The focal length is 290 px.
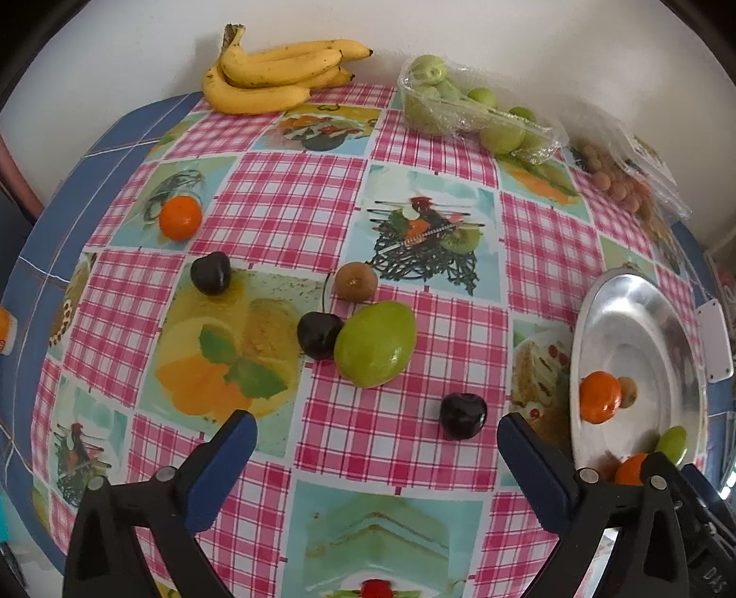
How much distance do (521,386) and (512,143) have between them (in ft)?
0.799

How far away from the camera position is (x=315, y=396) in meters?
0.163

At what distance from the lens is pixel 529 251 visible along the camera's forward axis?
21.9 cm

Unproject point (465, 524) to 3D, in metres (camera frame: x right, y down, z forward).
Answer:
(0.060, 0.137, 0.131)

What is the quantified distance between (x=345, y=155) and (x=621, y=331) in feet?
1.013

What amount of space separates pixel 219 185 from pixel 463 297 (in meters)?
0.235

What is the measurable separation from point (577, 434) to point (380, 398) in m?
0.126

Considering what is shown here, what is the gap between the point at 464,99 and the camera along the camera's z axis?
0.284 metres

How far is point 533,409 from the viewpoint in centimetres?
16.4

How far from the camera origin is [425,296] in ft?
0.640

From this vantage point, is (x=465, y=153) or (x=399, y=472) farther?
(x=465, y=153)

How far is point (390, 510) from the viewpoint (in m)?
0.135

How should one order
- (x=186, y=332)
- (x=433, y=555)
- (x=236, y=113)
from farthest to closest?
(x=236, y=113) → (x=186, y=332) → (x=433, y=555)

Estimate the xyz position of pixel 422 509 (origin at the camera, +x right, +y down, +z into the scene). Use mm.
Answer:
(32, 123, 136)

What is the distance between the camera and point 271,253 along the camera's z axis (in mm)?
204

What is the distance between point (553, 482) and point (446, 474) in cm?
10.4

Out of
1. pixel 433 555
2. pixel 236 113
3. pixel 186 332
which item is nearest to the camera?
pixel 433 555

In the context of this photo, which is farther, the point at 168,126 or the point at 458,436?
the point at 168,126

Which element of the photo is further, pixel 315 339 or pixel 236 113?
pixel 236 113

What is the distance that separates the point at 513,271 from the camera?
210 millimetres

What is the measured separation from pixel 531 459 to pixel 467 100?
14.19 inches

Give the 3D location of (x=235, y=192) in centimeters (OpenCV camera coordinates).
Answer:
(-11.8, -9.8, 23.1)

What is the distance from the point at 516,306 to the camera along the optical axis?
0.643 ft
